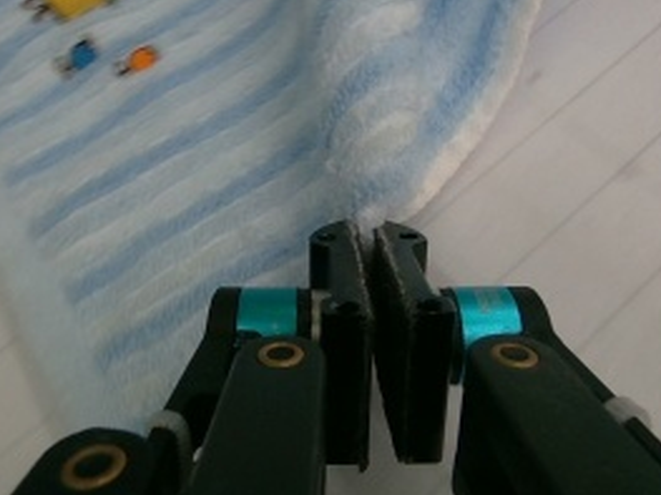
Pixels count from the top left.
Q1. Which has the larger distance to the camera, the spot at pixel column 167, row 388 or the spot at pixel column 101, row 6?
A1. The spot at pixel column 101, row 6

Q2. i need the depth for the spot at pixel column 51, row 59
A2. 148 millimetres

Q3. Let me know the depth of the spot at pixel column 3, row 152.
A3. 137 millimetres

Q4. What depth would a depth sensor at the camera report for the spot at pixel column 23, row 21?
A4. 156 millimetres

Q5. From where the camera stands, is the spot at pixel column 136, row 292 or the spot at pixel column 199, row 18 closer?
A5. The spot at pixel column 136, row 292

